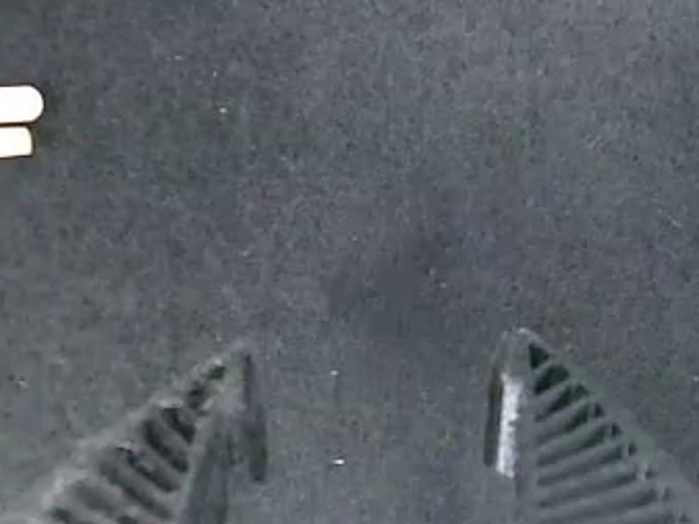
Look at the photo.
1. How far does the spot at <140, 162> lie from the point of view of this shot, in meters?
About 0.162 meters
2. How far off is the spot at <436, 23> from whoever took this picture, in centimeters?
About 16.3 centimeters
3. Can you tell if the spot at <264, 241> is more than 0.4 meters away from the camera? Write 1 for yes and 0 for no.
0
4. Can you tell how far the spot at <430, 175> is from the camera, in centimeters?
About 16.4 centimeters
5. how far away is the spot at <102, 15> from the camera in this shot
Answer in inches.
About 6.3 inches
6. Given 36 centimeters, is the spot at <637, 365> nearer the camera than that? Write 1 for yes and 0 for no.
1
